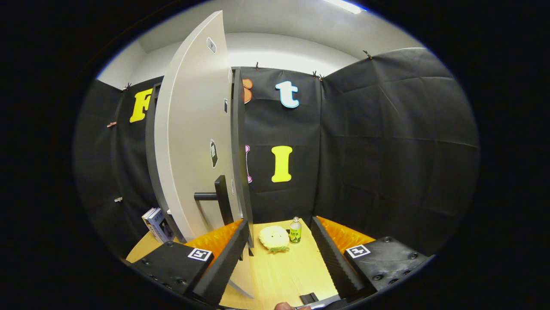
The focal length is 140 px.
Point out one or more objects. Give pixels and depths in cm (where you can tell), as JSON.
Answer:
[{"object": "pale yellow fluffy shoe", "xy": [274, 238], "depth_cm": 62.0}, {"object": "wooden table", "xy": [279, 275]}, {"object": "small green bottle", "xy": [295, 230], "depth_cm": 64.3}]

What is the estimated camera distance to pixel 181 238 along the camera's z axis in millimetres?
451

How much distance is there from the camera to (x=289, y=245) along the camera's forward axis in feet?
2.063

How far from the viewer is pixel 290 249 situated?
23.33 inches

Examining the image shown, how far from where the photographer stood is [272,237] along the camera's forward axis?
2.067ft

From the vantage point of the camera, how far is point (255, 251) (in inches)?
22.83

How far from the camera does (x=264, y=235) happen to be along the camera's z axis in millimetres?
643

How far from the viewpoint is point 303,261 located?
493 mm
